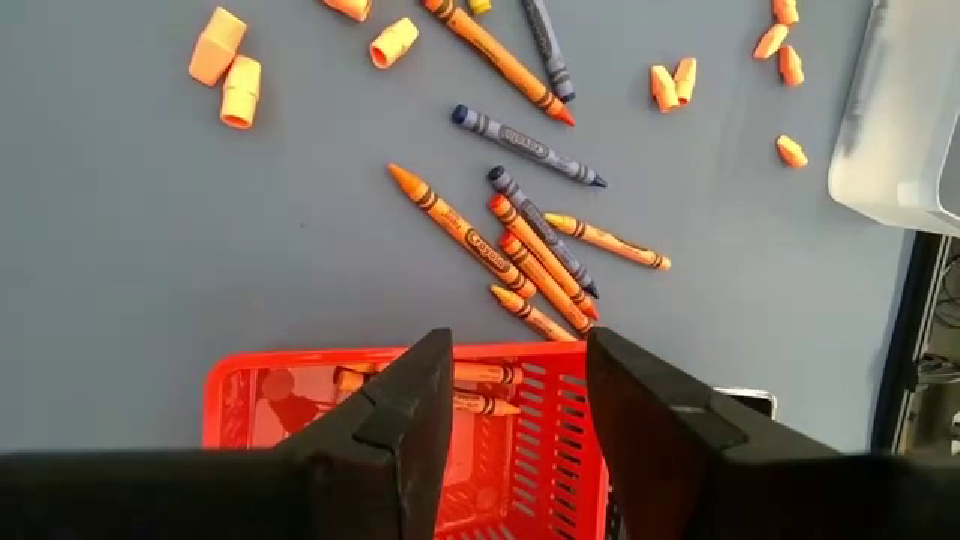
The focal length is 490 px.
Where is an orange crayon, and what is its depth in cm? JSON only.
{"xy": [411, 185], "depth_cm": 20.3}
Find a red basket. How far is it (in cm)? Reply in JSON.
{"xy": [525, 474], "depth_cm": 23.6}
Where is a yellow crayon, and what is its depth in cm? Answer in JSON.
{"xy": [564, 224], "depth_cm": 24.3}
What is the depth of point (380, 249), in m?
0.207
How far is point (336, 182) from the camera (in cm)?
19.4
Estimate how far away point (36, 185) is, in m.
0.152
